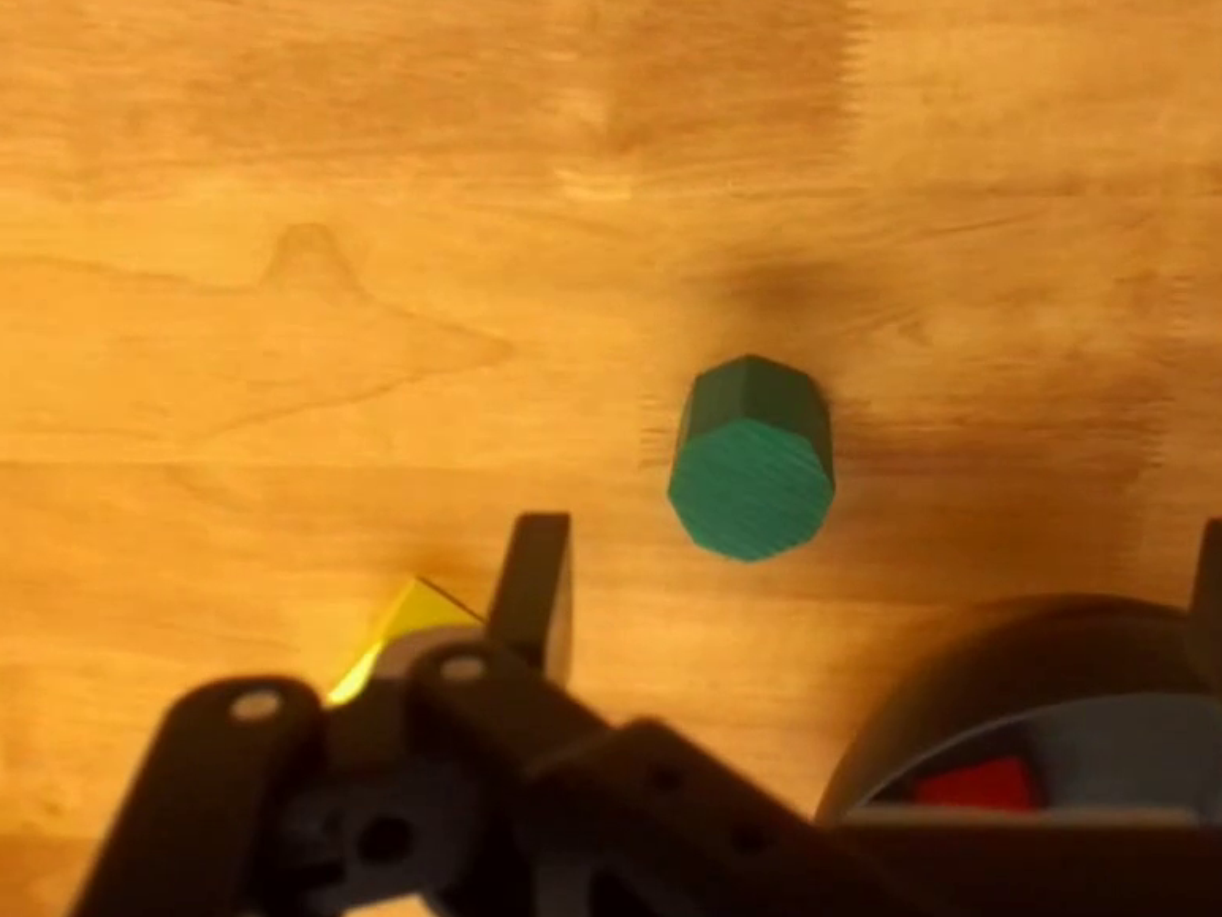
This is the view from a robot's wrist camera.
the green block at (751,474) how wide

3.7 centimeters

